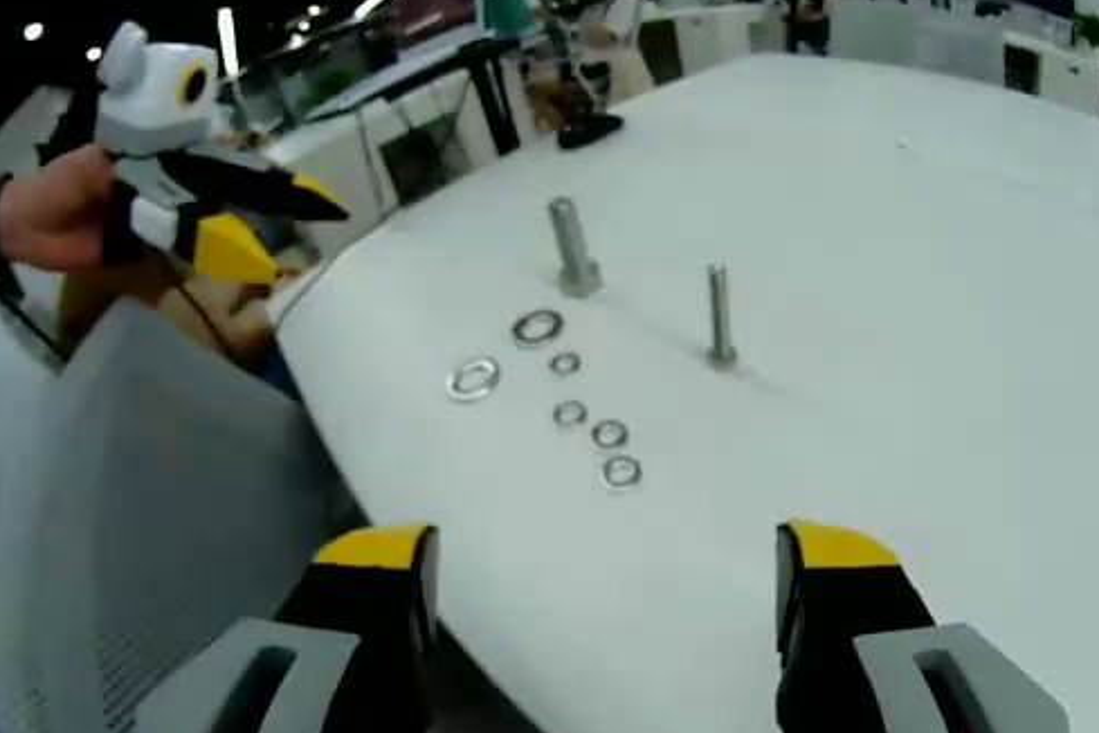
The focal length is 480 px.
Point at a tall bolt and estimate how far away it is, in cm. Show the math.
Pixel: (578, 270)
Edge pixels: (568, 198), (583, 298)
Size in pixels = sqrt((583 - 568)^2 + (298 - 198)^2) = 101 px
Actual size: about 7.0 cm
Distance = focal length * actual size / size in pixels = 480 * 7.0 / 101 = 33.3 cm
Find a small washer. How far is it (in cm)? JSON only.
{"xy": [607, 432], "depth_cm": 23.5}
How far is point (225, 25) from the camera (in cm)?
305.5
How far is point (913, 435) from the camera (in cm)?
18.3
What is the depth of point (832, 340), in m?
0.243
